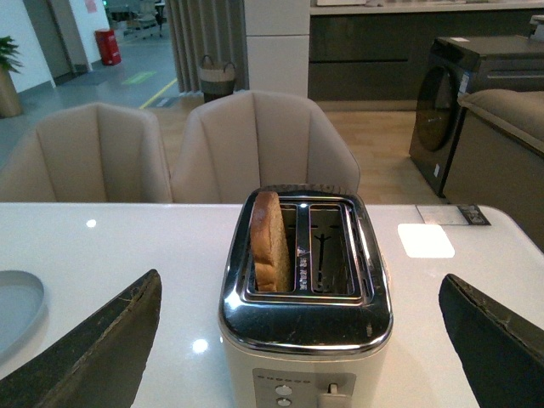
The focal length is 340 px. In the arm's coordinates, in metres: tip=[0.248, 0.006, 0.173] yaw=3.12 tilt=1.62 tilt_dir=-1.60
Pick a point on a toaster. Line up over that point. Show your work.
Toaster: pixel (304, 280)
Where the gripper would land: below the image
Gap right in the image ≈ 0.018 m
Gap up in the image ≈ 0.169 m
Image right, in the arm's axes = (cos(yaw), sin(yaw)) = (cos(3.12), sin(3.12)) = (-1.000, 0.022)
Image up, in the arm's axes = (-sin(yaw), cos(yaw)) = (-0.022, -1.000)
Move = gap right * image right + gap up * image up = 0.018 * (-1.000, 0.022) + 0.169 * (-0.022, -1.000) = (-0.022, -0.169) m
Target = tip + move = (0.248, 0.006) + (-0.022, -0.169) = (0.226, -0.163) m
Distance to move = sqrt((-0.022)^2 + (-0.169)^2) = 0.170 m
Lined up before moving (within 0.02 m)? 0.170 >= 0.02, so no
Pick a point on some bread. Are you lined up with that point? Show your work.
Bread: pixel (269, 243)
Where the gripper would land: below the image
Gap right in the image ≈ -0.013 m
Gap up in the image ≈ 0.184 m
Image right, in the arm's axes = (cos(yaw), sin(yaw)) = (cos(3.12), sin(3.12)) = (-1.000, 0.022)
Image up, in the arm's axes = (-sin(yaw), cos(yaw)) = (-0.022, -1.000)
Move = gap right * image right + gap up * image up = -0.013 * (-1.000, 0.022) + 0.184 * (-0.022, -1.000) = (0.009, -0.184) m
Target = tip + move = (0.248, 0.006) + (0.009, -0.184) = (0.257, -0.178) m
Distance to move = sqrt(0.009^2 + (-0.184)^2) = 0.184 m
Lined up (within 0.02 m)? 0.184 >= 0.02, so no
